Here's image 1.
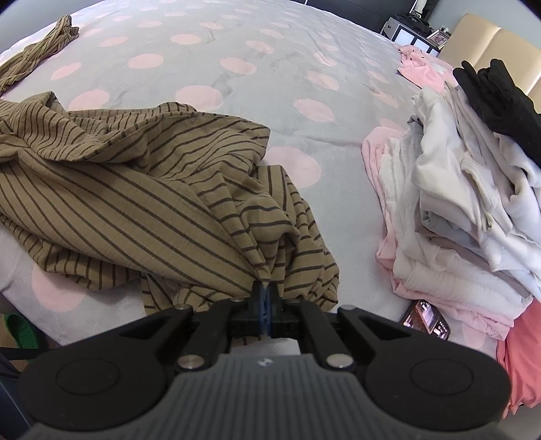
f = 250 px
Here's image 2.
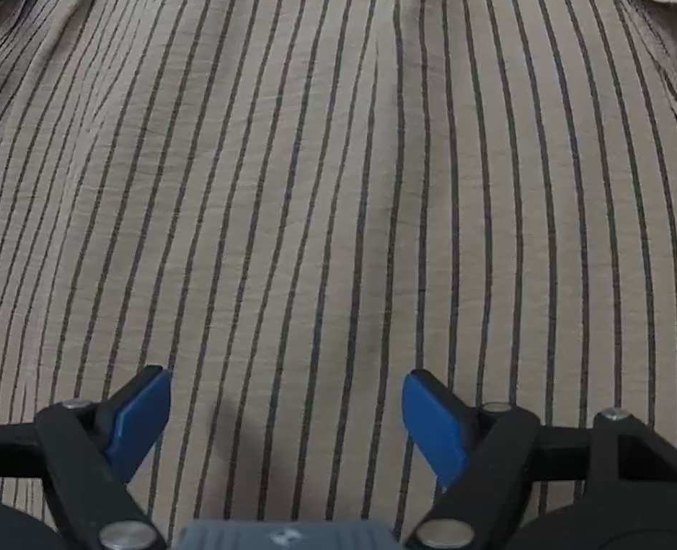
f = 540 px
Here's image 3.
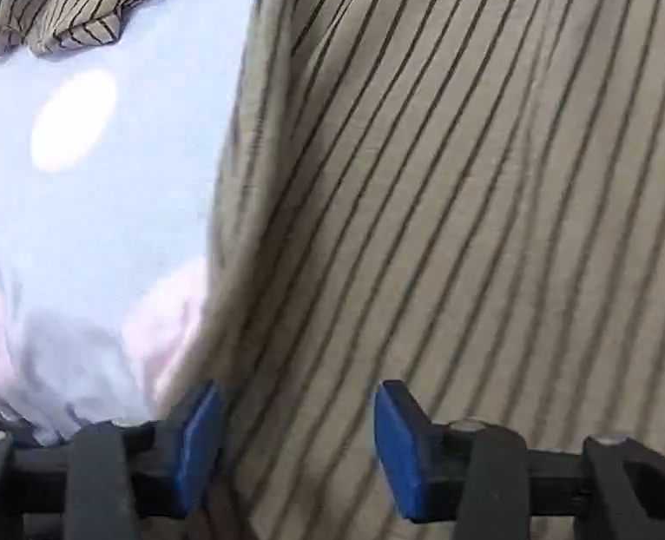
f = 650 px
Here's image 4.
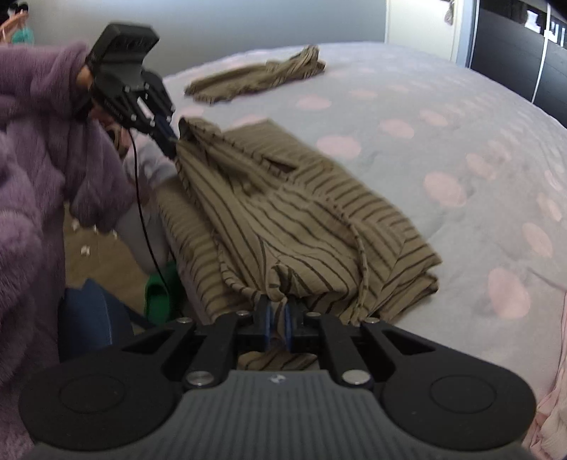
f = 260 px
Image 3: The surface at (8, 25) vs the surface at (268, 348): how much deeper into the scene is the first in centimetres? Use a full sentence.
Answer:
The depth gap between the surface at (268, 348) and the farther surface at (8, 25) is 17.2 centimetres.
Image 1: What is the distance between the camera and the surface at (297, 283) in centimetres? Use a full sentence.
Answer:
The surface at (297, 283) sits 14.3 centimetres from the camera.
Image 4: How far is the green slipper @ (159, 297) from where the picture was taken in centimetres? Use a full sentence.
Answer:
The green slipper @ (159, 297) is at a depth of 71.3 centimetres.
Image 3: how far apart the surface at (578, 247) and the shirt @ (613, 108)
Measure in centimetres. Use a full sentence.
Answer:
A straight line from the surface at (578, 247) to the shirt @ (613, 108) would be 4.8 centimetres long.
